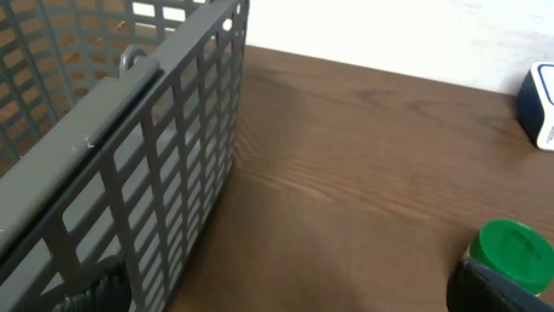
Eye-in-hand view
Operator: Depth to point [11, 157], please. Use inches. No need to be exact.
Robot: 17 inches
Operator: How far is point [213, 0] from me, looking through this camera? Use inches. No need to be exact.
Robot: 9 inches
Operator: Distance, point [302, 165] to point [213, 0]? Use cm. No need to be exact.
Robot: 31 centimetres
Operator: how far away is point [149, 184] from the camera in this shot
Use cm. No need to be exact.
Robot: 22 centimetres
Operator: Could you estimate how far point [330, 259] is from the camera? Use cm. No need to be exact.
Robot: 42 centimetres
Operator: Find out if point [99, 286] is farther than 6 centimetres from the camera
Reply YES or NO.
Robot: YES
